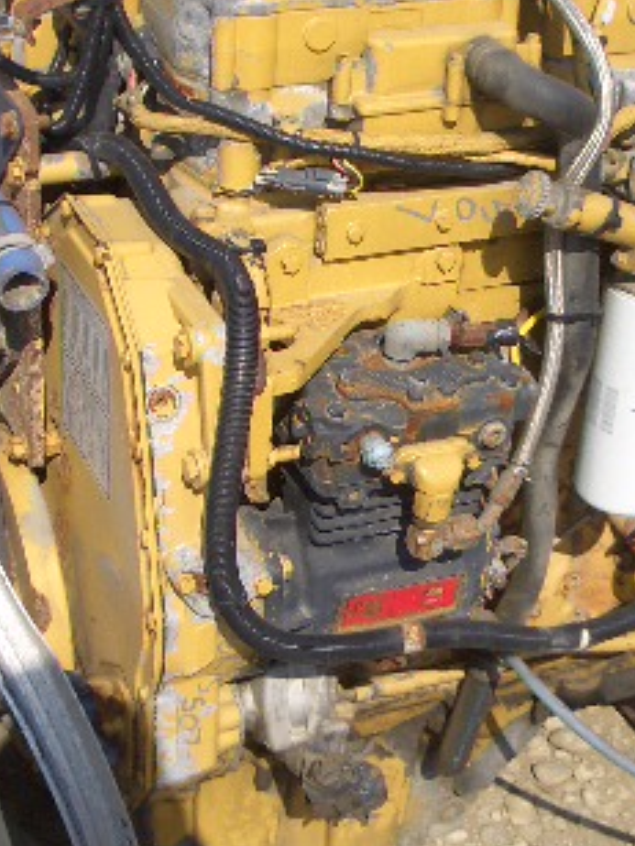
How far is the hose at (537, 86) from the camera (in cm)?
168.8
